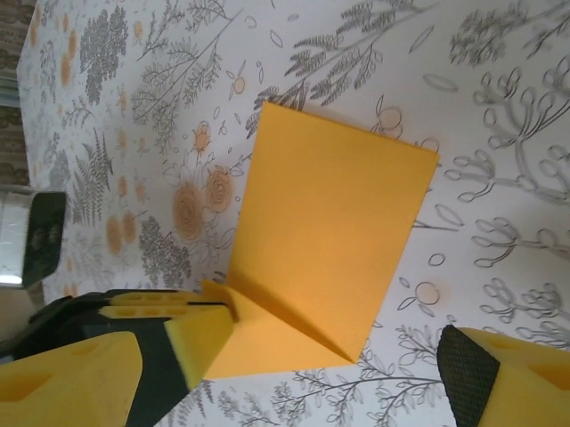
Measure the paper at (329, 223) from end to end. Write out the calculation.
Actual size ≈ 12.3 cm
Endpoints: (296, 369), (351, 128)
Size in pixels = √((351 - 296)² + (369 - 128)²) = 247 px
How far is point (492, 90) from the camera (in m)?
0.112
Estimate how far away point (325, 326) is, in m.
0.164
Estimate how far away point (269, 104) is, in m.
0.179
